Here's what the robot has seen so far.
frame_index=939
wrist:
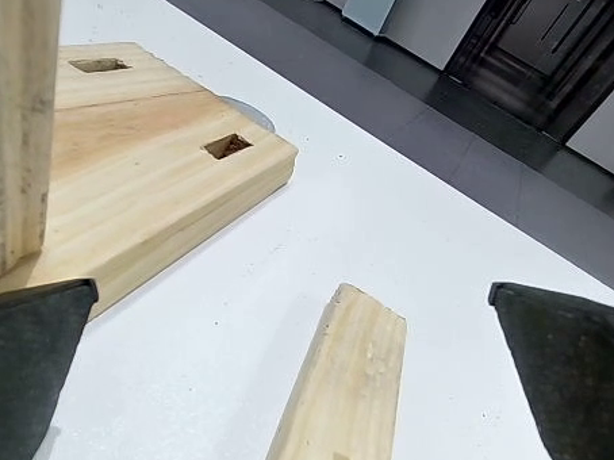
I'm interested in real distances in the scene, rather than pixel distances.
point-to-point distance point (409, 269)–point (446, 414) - 10 cm
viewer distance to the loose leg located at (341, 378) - 14 cm
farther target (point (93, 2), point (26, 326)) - point (93, 2)
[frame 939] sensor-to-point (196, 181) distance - 19 cm
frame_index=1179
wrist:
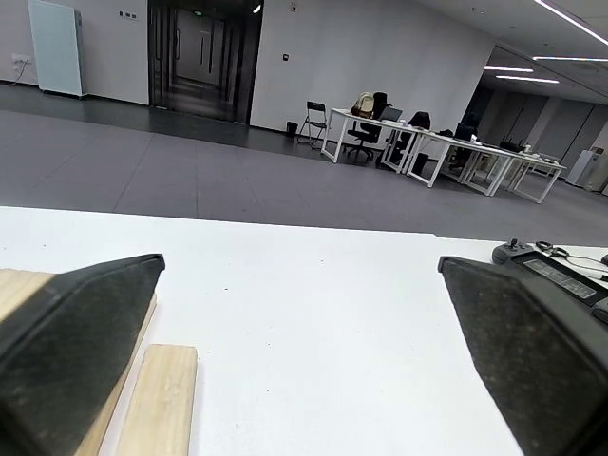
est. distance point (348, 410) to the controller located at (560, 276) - 49 cm
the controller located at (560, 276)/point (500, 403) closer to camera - point (500, 403)
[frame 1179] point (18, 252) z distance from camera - 29 cm
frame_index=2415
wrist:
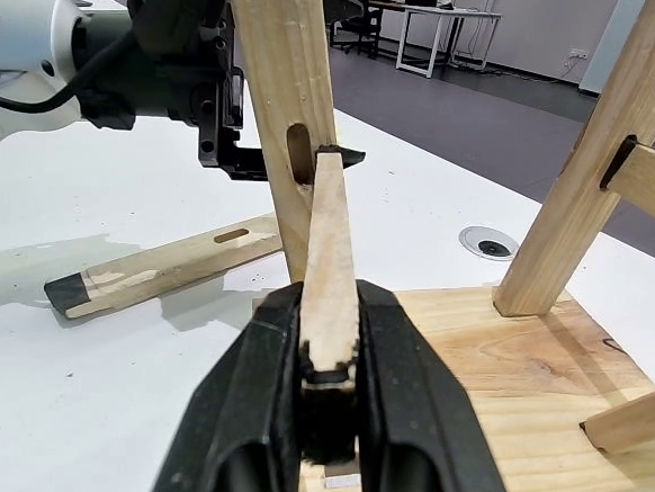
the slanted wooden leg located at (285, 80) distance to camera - 15 cm
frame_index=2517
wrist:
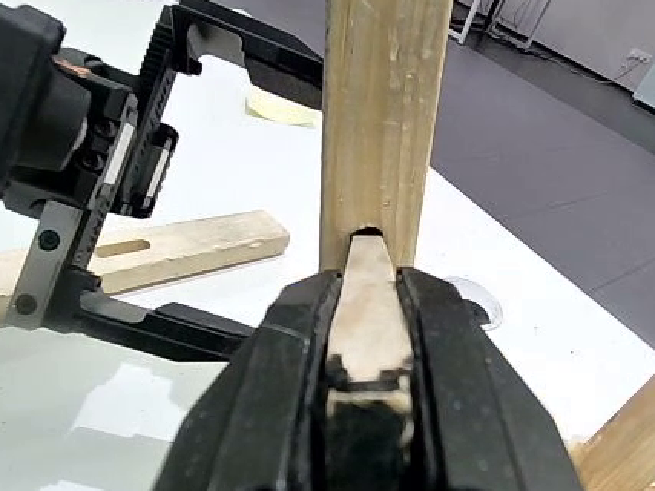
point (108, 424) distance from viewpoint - 22 cm
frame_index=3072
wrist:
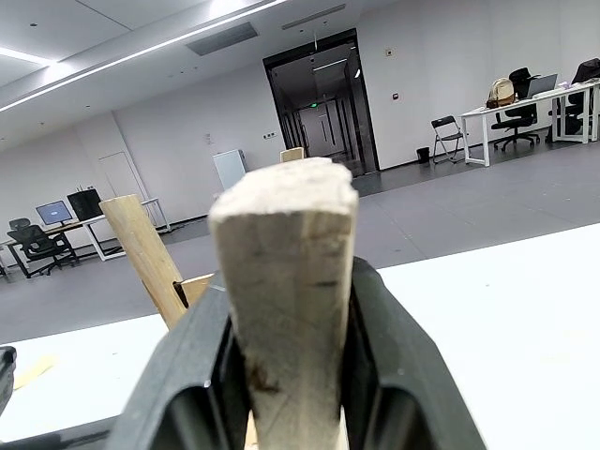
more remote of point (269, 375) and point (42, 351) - point (42, 351)
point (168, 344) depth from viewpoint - 6 cm
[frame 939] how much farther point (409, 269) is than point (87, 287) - 18 cm
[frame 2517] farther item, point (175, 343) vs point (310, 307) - point (175, 343)
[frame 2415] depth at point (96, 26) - 19 cm
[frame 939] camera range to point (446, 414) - 18 cm
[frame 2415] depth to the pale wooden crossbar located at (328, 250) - 9 cm
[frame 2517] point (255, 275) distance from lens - 32 cm
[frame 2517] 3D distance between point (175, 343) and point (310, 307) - 10 cm
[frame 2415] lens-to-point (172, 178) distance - 41 cm
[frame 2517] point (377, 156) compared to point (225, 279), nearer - point (377, 156)
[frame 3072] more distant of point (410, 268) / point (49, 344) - point (49, 344)
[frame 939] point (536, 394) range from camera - 8 cm
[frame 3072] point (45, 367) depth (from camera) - 40 cm
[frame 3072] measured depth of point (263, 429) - 7 cm
